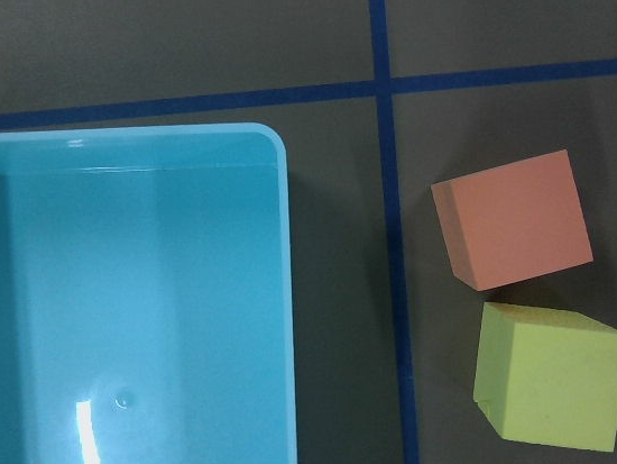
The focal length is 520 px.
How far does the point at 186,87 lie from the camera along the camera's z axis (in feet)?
1.09

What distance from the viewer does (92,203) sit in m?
0.34

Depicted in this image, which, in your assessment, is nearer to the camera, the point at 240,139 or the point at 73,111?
the point at 240,139

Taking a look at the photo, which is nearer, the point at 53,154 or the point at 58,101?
the point at 53,154

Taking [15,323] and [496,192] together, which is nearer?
[496,192]

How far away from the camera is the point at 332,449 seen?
13.54 inches

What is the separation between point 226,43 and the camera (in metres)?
0.33

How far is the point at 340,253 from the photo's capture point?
335 mm

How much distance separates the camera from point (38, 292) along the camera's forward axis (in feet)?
1.13

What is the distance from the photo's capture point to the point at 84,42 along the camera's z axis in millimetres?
335

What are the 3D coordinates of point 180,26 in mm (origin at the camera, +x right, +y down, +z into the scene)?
(-82, -131, 331)

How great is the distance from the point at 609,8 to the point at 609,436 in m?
0.25

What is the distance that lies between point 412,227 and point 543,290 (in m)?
0.09

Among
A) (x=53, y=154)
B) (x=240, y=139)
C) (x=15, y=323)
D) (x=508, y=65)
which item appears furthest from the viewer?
(x=15, y=323)

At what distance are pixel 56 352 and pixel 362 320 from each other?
203 mm

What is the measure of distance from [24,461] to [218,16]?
321 millimetres

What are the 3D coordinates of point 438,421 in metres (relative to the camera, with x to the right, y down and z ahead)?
(0.084, 0.123, 0.339)

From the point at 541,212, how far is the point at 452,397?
5.43 inches

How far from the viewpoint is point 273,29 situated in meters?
0.33

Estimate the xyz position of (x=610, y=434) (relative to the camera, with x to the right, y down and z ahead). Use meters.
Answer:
(0.159, 0.106, 0.272)

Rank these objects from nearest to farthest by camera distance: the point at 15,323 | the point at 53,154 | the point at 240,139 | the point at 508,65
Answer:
the point at 240,139
the point at 53,154
the point at 508,65
the point at 15,323

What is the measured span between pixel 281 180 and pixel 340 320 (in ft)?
0.43

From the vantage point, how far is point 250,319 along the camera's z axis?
34.0 cm
